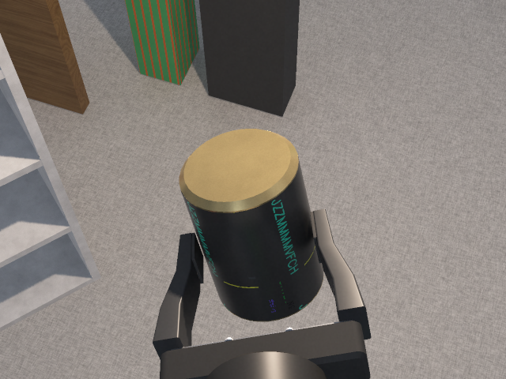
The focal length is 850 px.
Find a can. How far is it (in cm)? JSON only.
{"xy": [253, 223], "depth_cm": 49.2}
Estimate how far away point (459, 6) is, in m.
2.172
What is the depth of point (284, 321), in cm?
174.8
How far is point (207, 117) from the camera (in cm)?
201.0
